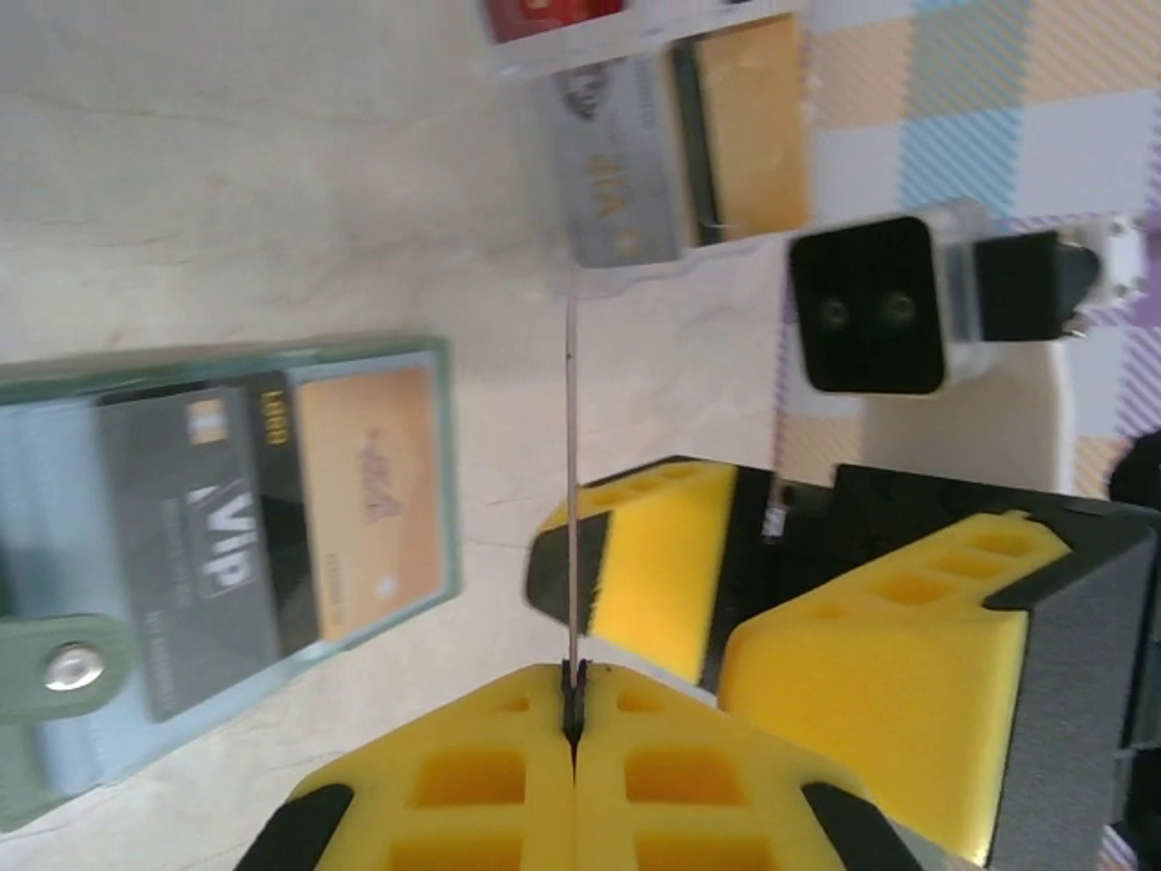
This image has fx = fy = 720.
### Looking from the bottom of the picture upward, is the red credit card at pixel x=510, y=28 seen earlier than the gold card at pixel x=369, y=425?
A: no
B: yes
A

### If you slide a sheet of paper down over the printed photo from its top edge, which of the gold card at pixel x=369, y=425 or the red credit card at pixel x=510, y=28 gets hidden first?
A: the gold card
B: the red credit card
B

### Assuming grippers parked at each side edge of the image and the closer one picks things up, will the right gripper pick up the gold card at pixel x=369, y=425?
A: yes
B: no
B

